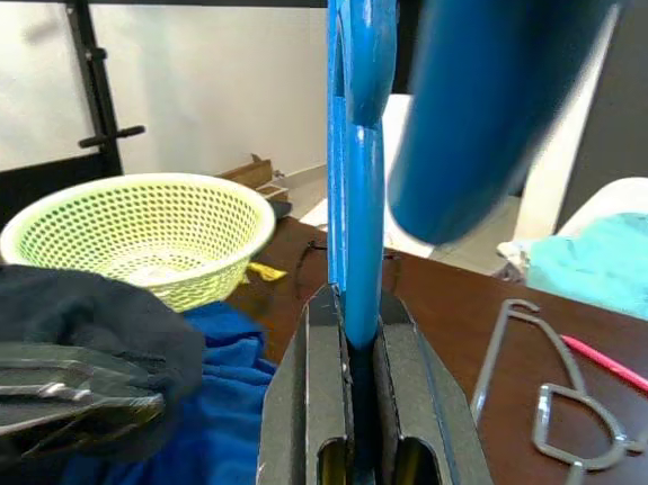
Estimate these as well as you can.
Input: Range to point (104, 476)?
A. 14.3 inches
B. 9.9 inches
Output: B. 9.9 inches
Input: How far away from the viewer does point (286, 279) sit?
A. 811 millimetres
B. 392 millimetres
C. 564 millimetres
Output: C. 564 millimetres
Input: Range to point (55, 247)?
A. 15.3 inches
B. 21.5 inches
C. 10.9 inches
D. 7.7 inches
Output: B. 21.5 inches
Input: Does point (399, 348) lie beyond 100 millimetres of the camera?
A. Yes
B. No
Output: B. No
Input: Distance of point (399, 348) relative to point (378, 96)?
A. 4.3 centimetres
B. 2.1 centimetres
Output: A. 4.3 centimetres
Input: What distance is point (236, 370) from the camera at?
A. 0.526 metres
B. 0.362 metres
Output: B. 0.362 metres
